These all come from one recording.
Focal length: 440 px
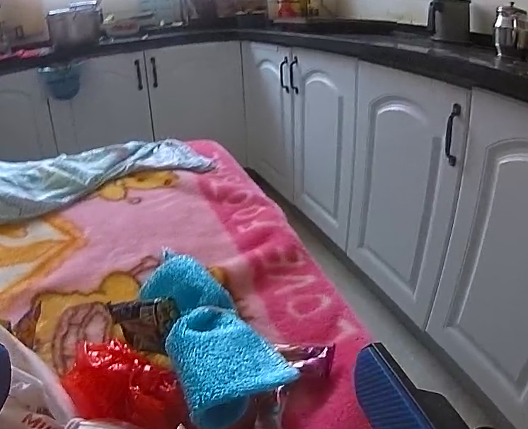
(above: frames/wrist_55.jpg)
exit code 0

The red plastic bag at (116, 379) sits 24.3 cm from the camera.
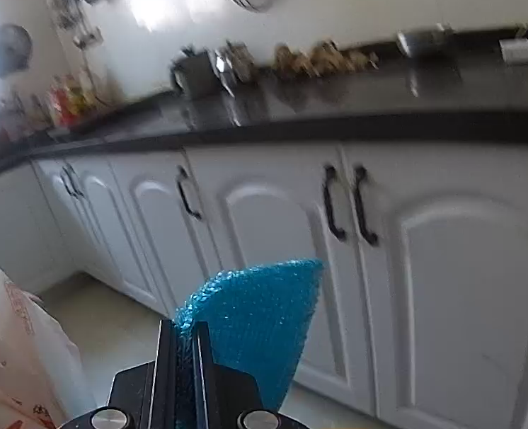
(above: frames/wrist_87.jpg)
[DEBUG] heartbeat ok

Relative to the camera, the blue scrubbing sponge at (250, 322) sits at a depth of 12.9 cm.
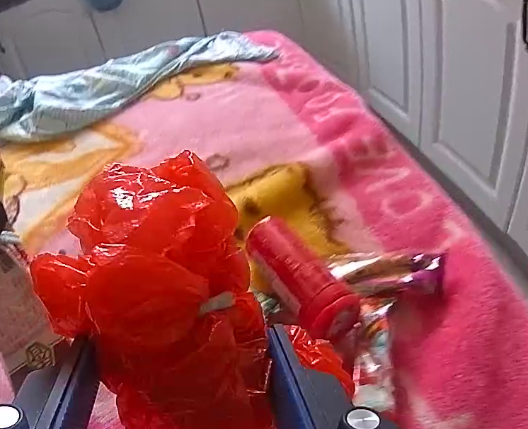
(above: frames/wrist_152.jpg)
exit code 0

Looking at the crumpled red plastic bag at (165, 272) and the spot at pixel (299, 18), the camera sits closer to the crumpled red plastic bag at (165, 272).
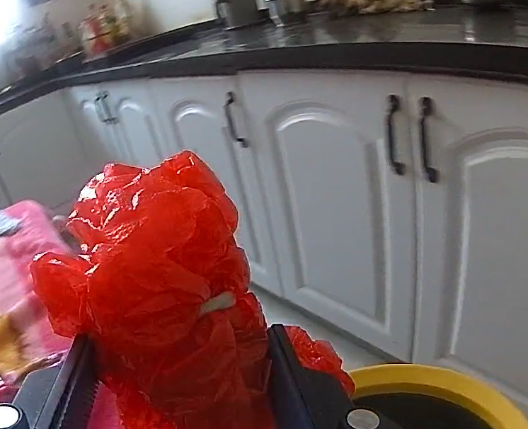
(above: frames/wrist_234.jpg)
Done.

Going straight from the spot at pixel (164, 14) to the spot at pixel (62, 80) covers 60.2 cm.
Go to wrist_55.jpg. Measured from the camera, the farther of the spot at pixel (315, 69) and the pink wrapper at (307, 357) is the spot at pixel (315, 69).
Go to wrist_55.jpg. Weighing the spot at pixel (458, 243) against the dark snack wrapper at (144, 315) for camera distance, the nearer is the dark snack wrapper at (144, 315).
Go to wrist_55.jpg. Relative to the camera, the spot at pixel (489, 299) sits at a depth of 80.5 cm.
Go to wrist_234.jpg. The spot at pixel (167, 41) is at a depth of 149.3 cm.
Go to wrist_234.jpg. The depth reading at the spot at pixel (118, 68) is 118.4 cm.
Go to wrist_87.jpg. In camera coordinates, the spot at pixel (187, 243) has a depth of 108.7 cm.
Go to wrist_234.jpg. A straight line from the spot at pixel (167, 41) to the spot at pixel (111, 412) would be 144.2 cm long.
